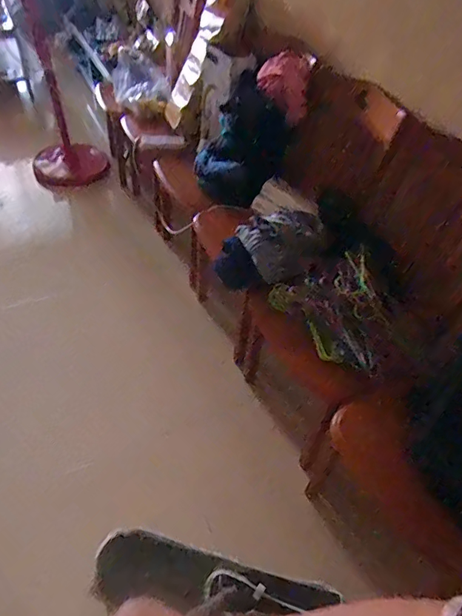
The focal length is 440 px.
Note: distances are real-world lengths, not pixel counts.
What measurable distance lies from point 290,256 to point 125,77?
4.583ft

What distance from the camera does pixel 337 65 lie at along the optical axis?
4.480 ft

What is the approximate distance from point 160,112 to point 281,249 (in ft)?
3.75

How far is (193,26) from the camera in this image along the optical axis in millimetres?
2141

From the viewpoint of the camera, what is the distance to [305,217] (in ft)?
4.59

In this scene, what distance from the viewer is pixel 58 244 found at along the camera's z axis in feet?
8.76

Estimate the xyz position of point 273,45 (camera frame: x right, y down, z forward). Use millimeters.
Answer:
(144, -884, 1495)

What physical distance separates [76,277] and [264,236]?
1.45 metres

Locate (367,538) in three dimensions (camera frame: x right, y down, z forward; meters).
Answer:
(0.311, 0.524, 1.008)

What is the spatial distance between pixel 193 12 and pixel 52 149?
43.77 inches

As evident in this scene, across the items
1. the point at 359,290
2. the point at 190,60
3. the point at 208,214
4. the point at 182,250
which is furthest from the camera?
the point at 182,250

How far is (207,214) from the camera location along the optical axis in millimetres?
1569

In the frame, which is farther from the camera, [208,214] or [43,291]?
[43,291]

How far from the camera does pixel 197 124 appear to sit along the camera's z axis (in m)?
1.89

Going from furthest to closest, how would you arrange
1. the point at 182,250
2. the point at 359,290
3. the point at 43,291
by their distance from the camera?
the point at 43,291
the point at 182,250
the point at 359,290

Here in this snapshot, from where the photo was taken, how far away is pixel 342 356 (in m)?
1.13

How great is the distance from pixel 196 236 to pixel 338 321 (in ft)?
2.31

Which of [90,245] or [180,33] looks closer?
[180,33]

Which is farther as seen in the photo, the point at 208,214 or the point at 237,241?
the point at 208,214

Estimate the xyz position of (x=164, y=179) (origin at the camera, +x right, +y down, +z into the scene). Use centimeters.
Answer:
(-26.6, -51.4, 177.7)

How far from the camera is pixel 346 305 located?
44.62 inches

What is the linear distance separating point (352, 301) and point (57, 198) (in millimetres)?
2170

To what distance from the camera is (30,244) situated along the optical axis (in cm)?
270.8
